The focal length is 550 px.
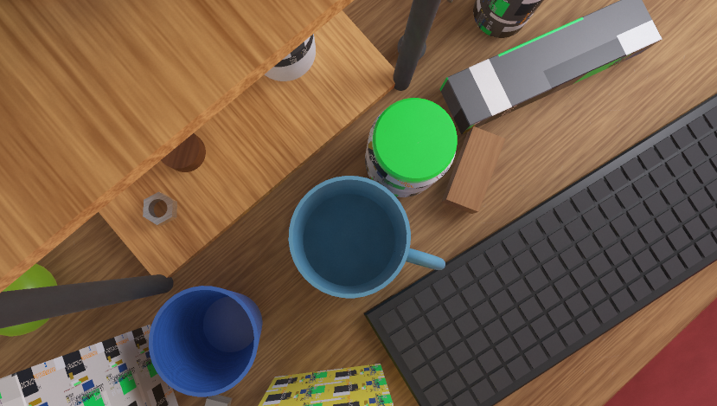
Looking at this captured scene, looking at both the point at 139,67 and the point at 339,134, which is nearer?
the point at 139,67

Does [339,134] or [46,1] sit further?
[339,134]

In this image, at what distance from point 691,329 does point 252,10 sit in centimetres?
79.7

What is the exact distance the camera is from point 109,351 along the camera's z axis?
0.411m

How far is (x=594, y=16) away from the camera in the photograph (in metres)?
0.504

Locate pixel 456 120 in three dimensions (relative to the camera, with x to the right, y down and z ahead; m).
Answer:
(0.093, -0.078, 0.524)

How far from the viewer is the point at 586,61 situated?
500mm

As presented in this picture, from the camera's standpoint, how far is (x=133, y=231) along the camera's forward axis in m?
0.499

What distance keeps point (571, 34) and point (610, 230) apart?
0.601 feet

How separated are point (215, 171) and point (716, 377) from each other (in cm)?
63.3

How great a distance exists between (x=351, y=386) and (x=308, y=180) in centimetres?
19.2

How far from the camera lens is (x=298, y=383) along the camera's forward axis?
46.6cm

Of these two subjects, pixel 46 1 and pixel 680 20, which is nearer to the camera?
pixel 46 1

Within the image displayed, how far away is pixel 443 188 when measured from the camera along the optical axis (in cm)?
52.3

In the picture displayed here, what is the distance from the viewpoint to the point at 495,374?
0.492m

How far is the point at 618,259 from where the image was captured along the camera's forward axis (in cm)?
50.4

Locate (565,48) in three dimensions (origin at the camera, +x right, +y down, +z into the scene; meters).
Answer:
(0.188, -0.140, 0.500)
